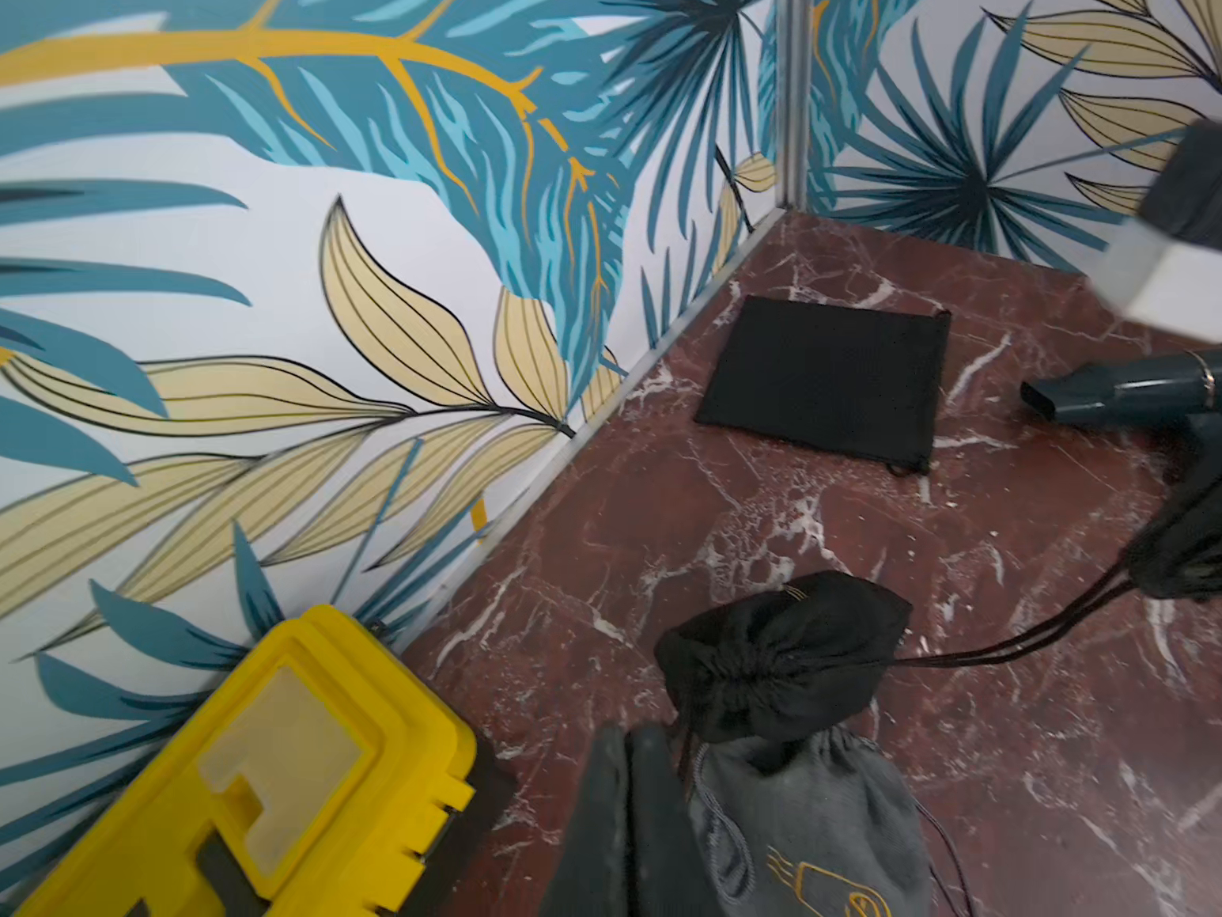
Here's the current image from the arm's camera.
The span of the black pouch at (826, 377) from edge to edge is 24.3 cm.
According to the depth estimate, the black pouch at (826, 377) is 62.1 cm from the camera.
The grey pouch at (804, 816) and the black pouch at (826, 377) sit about 42.7 cm from each other.
